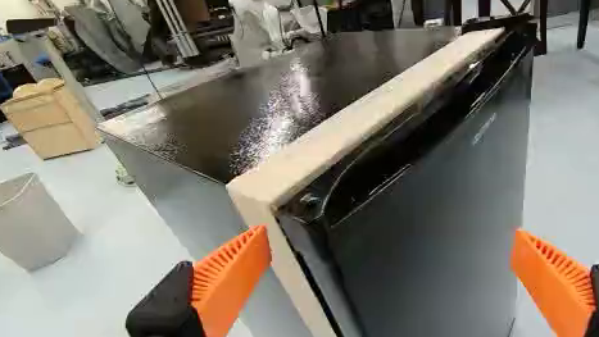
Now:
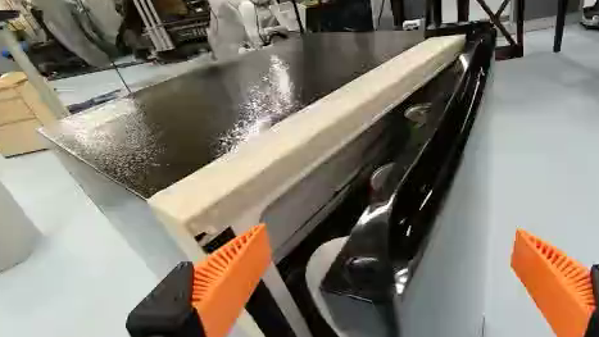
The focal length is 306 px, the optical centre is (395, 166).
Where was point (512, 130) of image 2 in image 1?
[536, 128]
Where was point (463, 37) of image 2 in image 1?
[502, 31]
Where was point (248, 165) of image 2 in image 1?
[316, 153]
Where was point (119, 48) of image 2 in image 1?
[147, 54]
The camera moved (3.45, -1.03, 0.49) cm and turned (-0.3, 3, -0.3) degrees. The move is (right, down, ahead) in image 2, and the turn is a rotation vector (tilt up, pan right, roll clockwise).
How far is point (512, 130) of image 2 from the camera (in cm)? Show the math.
Same point in image 1: (536, 128)
Lens distortion: small
With the camera's turn undone = (536, 128) rotated by (0.3, -3, 0.3) degrees = (517, 128)
Parallax in x = 517 - 512 = 5 px, too small to triangulate
Estimated depth ~ 178.9 cm
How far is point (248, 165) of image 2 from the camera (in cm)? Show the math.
Same point in image 1: (316, 153)
Lens distortion: small
With the camera's turn undone = (316, 153) rotated by (0.3, -3, 0.3) degrees = (299, 151)
Parallax in x = 299 - 248 = 51 px
Pixels from centre = 299 - 395 = -96 px
Depth = (focal length * move right - pixels from centre * move ahead) / parallax = (306 * 3.45 - (-96) * 0.49) / 51 = (1055.7 - (-47.04)) / 51 = 1102.74 / 51 = 21.6 cm
